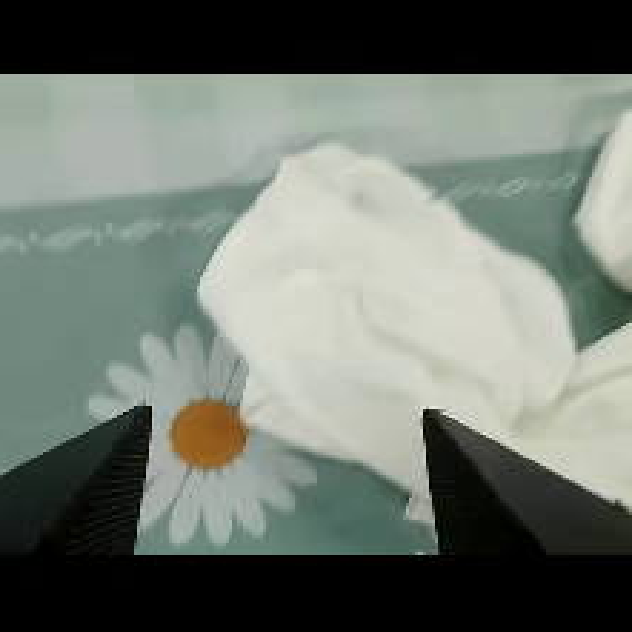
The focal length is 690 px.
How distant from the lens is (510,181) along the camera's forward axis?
0.406 m

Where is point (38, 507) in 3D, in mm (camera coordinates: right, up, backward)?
(-33, -23, -81)

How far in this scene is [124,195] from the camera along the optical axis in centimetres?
34.0

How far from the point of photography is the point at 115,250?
0.337 metres

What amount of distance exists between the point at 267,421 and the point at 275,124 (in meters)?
0.158

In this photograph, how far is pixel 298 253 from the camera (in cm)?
35.3

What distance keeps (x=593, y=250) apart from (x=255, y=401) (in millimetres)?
225

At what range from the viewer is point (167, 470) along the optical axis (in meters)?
0.338

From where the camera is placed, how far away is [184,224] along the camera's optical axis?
1.142ft

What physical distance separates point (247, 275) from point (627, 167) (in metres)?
0.250

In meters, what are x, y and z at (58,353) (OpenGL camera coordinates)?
(-0.123, -0.018, -0.325)

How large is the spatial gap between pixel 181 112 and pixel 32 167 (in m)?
0.079

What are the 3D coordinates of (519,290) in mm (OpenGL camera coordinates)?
(115, 15, -394)

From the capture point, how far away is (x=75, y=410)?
0.327 meters

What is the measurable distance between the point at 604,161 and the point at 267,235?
0.726 ft

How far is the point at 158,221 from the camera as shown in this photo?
0.344 metres

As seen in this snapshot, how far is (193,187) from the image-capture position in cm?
35.1

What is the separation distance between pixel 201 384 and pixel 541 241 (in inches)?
8.51
